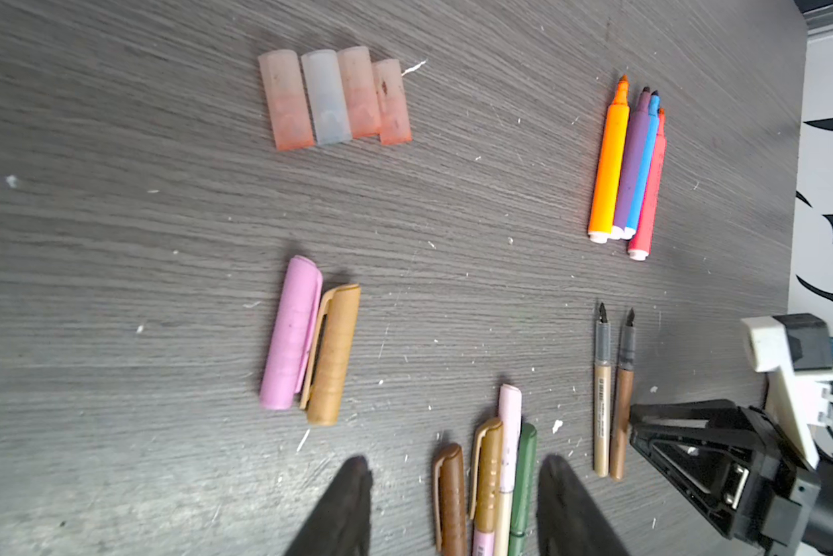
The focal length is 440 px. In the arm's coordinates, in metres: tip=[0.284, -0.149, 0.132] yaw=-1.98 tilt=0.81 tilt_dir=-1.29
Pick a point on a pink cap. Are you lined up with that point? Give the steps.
Pink cap: at (290, 333)
Going straight down, the gripper lands at: (273, 369)
Error right in the picture ≈ 0.006 m
Error up in the picture ≈ 0.014 m
Picture right, in the arm's axes = (cos(yaw), sin(yaw)) = (cos(-1.98), sin(-1.98)) = (-0.398, -0.917)
Picture up, in the arm's axes = (-sin(yaw), cos(yaw)) = (0.917, -0.398)
Move = error right * picture right + error up * picture up = 0.006 * (-0.398, -0.917) + 0.014 * (0.917, -0.398) = (0.010, -0.011) m
New position = tip + move = (0.284, -0.149) + (0.010, -0.011) = (0.294, -0.160) m
Distance to move = sqrt(0.010^2 + (-0.011)^2) = 0.015 m
Lined up (within 0.02 m)? 0.015 < 0.02, so yes
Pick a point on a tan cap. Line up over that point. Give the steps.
Tan cap: at (332, 357)
Going straight down, the gripper lands at: (273, 369)
Error right in the picture ≈ 0.025 m
Error up in the picture ≈ 0.000 m
Picture right, in the arm's axes = (cos(yaw), sin(yaw)) = (cos(-1.98), sin(-1.98)) = (-0.398, -0.917)
Picture up, in the arm's axes = (-sin(yaw), cos(yaw)) = (0.917, -0.398)
Move = error right * picture right + error up * picture up = 0.025 * (-0.398, -0.917) + 0.000 * (0.917, -0.398) = (-0.010, -0.023) m
New position = tip + move = (0.284, -0.149) + (-0.010, -0.023) = (0.274, -0.172) m
Distance to move = sqrt((-0.010)^2 + (-0.023)^2) = 0.025 m
Lined up to begin with (within 0.02 m)? 0.025 >= 0.02, so no
